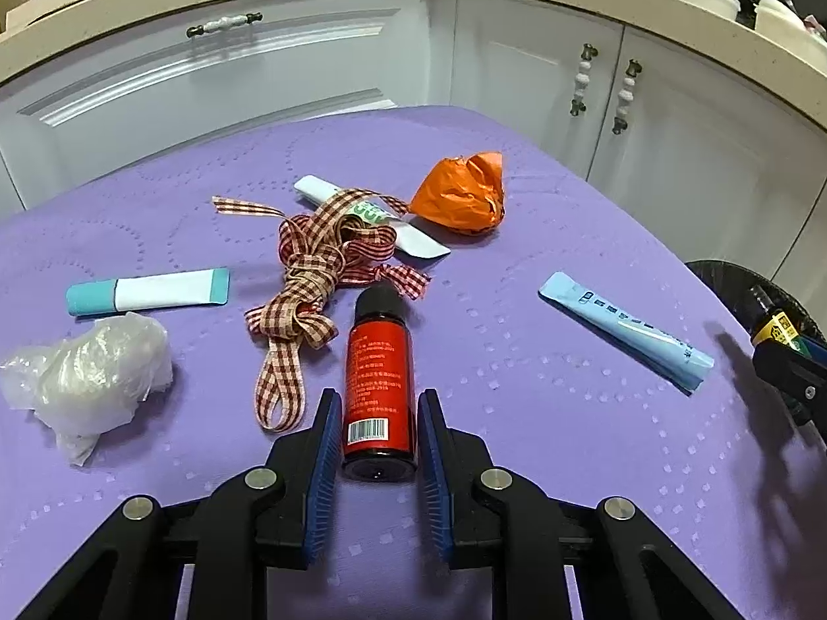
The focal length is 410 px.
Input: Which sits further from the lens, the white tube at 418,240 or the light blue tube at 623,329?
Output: The white tube
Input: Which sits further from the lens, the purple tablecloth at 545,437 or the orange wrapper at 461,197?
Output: The orange wrapper
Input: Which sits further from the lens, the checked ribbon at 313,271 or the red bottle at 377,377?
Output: The checked ribbon
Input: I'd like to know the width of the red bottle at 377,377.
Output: ~2.2 cm
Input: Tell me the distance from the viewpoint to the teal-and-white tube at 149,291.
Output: ~17.4 cm
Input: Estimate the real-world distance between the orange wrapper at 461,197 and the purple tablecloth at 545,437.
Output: ~11.3 cm
